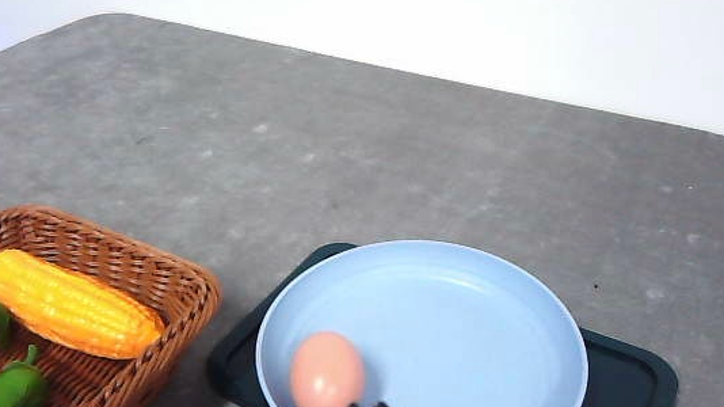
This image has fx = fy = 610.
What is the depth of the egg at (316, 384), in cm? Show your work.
Physical size: about 4.6 cm
Opposite edges: (296, 405), (354, 347)
Size in the image = sqrt((354 - 296)^2 + (405 - 347)^2) = 82 px
Distance from the camera = focal length * physical size / size in the image = 610 * 4.6 / 82 = 34.2 cm
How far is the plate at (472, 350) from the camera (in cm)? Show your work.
Physical size: about 19.7 cm
Opposite edges: (265, 318), (584, 393)
Size in the image = sqrt((584 - 265)^2 + (393 - 318)^2) = 328 px
Distance from the camera = focal length * physical size / size in the image = 610 * 19.7 / 328 = 36.6 cm
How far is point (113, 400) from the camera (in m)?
0.309
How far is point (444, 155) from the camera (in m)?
0.609
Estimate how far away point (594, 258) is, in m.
0.487
